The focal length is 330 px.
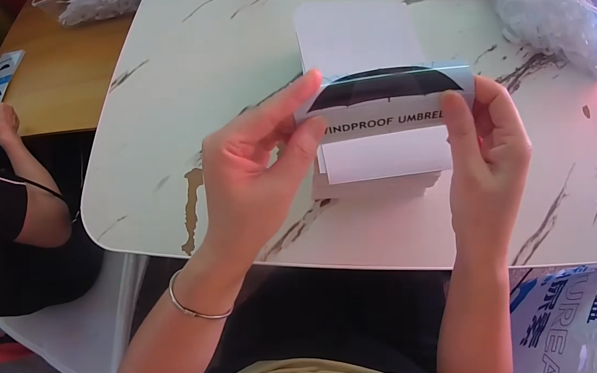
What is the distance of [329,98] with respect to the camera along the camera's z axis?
7.95 inches

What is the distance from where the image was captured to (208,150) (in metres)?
0.197

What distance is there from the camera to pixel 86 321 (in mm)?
592

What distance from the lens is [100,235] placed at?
1.080 ft

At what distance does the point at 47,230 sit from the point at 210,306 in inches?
16.35

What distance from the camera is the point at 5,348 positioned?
0.685 m

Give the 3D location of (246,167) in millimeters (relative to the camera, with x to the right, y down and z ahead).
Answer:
(-31, -12, 199)

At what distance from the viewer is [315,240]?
0.325 metres

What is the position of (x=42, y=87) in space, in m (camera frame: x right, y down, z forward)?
(-0.638, -0.267, 0.634)

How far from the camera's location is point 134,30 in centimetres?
41.4

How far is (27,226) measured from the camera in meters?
0.395

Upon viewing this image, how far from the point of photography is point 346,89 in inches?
7.87

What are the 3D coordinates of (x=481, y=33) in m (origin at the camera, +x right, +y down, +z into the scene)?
(0.274, -0.228, 0.403)
